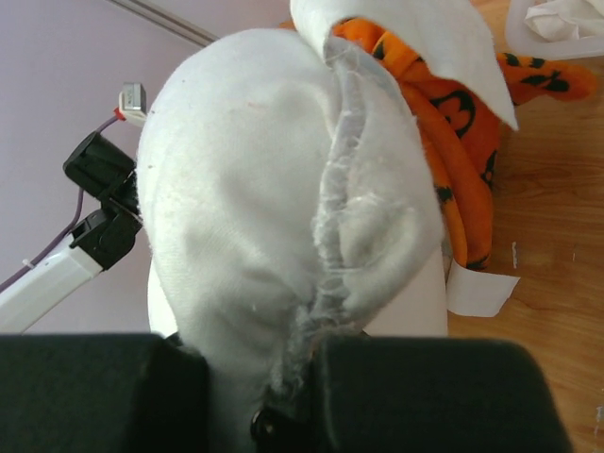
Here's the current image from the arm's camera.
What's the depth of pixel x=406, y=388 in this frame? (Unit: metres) 0.031 m
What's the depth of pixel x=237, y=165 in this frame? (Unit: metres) 0.083 m
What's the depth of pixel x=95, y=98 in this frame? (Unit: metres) 0.791 m
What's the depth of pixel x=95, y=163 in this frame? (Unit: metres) 0.468 m
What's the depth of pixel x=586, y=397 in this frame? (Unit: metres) 0.304 m
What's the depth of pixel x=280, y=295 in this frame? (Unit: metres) 0.073 m
